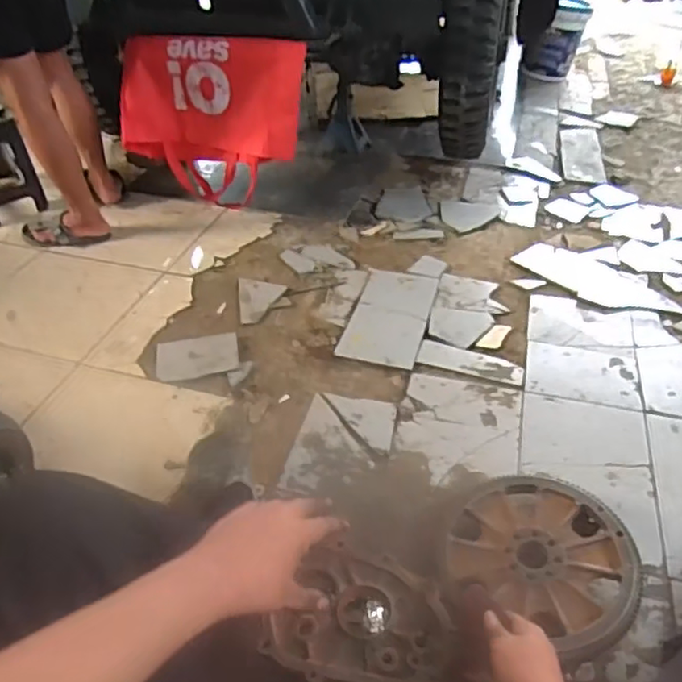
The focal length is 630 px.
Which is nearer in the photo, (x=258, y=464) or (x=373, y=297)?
(x=258, y=464)

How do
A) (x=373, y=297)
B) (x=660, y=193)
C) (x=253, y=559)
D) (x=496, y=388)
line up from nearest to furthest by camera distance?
(x=253, y=559) → (x=496, y=388) → (x=373, y=297) → (x=660, y=193)

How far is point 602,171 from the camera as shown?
2.112 m

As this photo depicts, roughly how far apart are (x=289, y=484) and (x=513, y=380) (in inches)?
21.65

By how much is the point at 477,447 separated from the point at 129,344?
80.8 cm

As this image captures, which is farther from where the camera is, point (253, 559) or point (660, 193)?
point (660, 193)

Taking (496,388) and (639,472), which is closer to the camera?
(639,472)

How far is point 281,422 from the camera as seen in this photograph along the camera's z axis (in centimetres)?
128.8

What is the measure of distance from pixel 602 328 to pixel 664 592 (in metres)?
0.666

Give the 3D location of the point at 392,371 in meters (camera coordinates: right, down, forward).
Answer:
(0.114, 0.066, 1.391)

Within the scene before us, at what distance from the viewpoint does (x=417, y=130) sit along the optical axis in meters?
2.376

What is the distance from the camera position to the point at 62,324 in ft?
4.857

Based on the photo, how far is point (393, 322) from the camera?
1.525 metres

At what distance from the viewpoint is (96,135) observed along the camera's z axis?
1.685 meters

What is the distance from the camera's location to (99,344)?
145.1 cm

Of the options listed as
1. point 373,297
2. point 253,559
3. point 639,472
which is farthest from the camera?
point 373,297

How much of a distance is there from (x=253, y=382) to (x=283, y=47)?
0.789 m

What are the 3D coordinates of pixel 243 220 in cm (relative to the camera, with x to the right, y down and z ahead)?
(-28.5, -35.1, 184.3)

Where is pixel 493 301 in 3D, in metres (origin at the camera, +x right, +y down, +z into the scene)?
(0.384, -0.098, 1.592)

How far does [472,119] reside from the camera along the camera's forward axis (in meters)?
1.740

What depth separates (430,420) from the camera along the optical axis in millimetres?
1284

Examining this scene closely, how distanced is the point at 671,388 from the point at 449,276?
0.592 metres

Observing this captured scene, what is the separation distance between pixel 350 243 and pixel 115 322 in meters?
0.660
